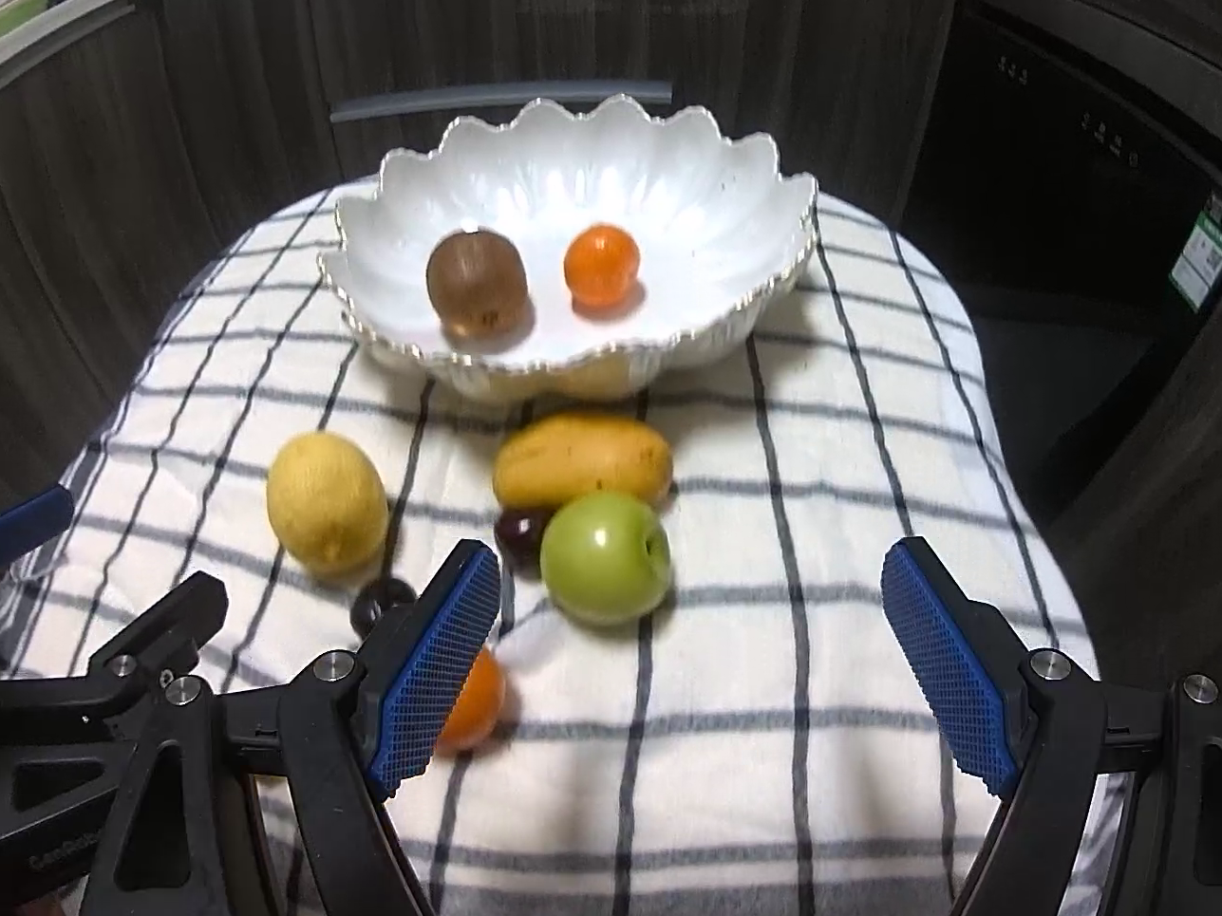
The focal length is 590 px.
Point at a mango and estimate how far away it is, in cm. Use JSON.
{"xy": [584, 459], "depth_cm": 23.0}
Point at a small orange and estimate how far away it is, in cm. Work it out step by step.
Position in the image: (601, 265)
Edges: (591, 307), (611, 225)
Span in the image = sqrt((611 - 591)^2 + (307 - 225)^2) = 84 px
Actual span: about 4.7 cm
Depth = focal length * actual span / span in the image = 590 * 4.7 / 84 = 33.0 cm
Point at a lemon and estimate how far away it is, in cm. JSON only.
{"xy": [328, 514], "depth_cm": 18.9}
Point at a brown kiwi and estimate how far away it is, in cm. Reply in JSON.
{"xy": [478, 281], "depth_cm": 28.3}
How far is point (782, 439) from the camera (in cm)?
28.5
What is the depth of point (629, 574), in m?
0.192
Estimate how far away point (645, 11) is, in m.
0.718
